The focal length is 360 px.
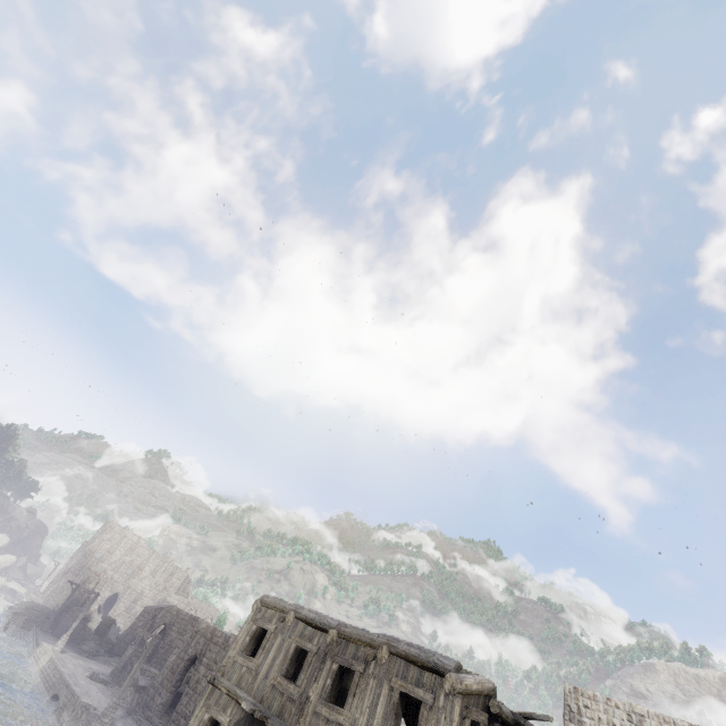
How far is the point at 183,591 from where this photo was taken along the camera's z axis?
229ft

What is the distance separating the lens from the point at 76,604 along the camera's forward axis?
4500 cm

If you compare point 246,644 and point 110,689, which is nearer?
point 246,644

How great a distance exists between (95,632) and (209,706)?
4829 cm

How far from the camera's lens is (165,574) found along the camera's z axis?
237ft

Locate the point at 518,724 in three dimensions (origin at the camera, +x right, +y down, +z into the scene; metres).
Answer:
(4.64, 10.74, 10.79)

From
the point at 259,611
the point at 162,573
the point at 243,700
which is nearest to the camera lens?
the point at 243,700

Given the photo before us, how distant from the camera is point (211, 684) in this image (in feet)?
43.4

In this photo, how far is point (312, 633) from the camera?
42.0ft

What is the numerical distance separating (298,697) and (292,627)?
2217 mm

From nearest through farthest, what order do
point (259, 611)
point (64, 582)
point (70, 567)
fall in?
point (259, 611) → point (64, 582) → point (70, 567)

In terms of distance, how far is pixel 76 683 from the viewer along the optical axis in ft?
89.4

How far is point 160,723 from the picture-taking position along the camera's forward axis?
26.2 m

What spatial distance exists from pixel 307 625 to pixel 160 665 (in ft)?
159

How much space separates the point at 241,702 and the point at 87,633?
45046mm

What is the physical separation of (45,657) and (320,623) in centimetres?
3466

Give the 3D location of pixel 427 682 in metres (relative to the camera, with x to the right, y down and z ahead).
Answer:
(1.74, 8.65, 9.84)

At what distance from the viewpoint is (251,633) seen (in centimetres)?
1408

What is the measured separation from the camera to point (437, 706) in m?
9.32

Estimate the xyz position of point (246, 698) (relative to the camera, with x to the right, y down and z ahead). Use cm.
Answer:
(-389, 1120, 1213)

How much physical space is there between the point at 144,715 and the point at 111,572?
41.9 m

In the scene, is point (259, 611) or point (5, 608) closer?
point (259, 611)

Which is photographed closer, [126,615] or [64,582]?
[64,582]
